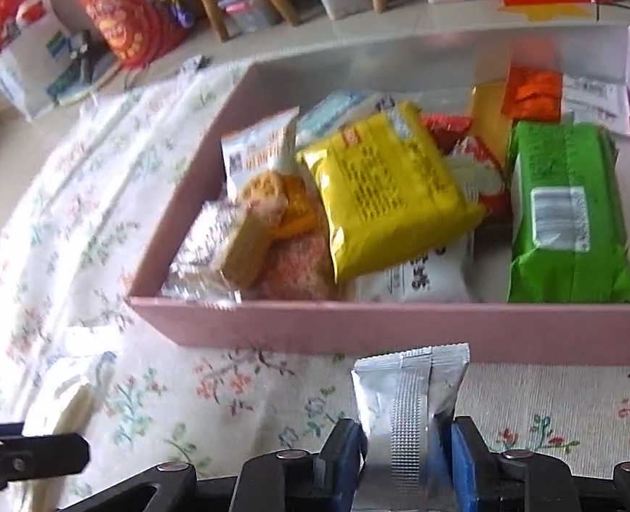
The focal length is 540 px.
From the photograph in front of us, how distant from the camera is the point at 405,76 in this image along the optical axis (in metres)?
0.333

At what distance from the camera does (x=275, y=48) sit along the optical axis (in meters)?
1.207

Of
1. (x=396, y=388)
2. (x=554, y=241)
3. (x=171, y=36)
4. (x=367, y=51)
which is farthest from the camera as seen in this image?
(x=171, y=36)

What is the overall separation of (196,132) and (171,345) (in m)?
0.198

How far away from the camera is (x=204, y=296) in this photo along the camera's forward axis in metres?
0.239

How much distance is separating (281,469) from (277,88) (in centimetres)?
31.7

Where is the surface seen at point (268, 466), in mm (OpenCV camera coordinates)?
(-9, 35, 87)

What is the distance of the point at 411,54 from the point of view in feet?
1.055

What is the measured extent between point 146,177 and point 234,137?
0.473 ft

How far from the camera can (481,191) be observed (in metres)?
0.238

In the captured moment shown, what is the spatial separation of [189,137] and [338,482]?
0.368 meters

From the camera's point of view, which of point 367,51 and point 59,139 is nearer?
point 367,51

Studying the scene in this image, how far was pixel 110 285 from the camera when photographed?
1.136 feet

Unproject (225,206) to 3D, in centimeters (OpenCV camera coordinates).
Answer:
(-4.2, -2.3, 25.1)

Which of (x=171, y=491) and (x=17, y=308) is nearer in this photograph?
(x=171, y=491)

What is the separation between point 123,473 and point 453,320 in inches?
7.28

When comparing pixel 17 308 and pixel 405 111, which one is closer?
pixel 405 111

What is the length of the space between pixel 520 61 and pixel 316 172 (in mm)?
159

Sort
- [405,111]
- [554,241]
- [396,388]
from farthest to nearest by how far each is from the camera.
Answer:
[405,111] → [554,241] → [396,388]

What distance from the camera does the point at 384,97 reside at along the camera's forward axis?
1.038 feet

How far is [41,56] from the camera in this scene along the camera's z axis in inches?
61.35

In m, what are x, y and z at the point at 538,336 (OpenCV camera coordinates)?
(0.081, 0.029, 0.185)

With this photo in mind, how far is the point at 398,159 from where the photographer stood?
0.217 meters
